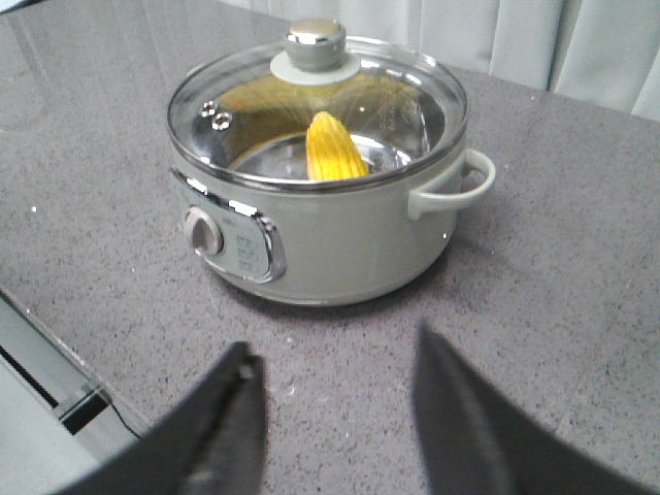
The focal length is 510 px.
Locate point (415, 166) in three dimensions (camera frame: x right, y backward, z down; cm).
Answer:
(5.9, -33.7, -4.6)

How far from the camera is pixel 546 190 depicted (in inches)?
21.14

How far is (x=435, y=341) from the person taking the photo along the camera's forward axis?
0.106 m

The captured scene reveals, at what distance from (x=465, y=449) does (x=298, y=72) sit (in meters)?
0.340

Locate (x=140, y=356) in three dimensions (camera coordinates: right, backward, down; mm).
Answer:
(-145, -398, 94)

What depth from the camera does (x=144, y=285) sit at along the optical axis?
45.3 cm

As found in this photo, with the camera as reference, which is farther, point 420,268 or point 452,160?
point 420,268

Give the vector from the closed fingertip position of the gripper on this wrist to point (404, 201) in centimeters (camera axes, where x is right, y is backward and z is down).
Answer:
(5.0, -23.0, -5.5)

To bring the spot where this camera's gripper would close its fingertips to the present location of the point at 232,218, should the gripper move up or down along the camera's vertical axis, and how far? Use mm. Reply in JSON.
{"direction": "up", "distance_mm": 44}

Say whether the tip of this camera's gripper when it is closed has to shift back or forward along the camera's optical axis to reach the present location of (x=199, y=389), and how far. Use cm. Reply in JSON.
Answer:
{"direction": "back", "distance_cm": 2.6}

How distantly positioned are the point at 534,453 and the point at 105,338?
15.88 inches

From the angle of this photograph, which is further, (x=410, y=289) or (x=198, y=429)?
(x=410, y=289)

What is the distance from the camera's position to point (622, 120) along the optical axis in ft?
2.082

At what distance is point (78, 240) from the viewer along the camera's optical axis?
498 millimetres

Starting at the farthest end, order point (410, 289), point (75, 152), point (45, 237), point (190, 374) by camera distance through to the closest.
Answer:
point (75, 152) → point (45, 237) → point (410, 289) → point (190, 374)

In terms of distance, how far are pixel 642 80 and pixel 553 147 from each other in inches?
6.07

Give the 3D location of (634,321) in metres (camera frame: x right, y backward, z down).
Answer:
(0.246, -0.409, 0.068)

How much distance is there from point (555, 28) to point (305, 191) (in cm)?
49.7

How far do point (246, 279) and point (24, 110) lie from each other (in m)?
0.510

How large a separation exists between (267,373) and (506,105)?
0.486m

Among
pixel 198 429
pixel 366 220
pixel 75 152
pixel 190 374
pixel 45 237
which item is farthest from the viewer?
pixel 75 152

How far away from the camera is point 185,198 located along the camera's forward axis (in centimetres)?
38.0

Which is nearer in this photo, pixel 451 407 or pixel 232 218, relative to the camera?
pixel 451 407

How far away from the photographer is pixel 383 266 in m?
0.379

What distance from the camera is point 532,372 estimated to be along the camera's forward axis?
377 mm

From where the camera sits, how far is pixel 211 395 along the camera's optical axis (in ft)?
0.287

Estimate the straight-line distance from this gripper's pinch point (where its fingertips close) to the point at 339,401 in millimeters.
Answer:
262
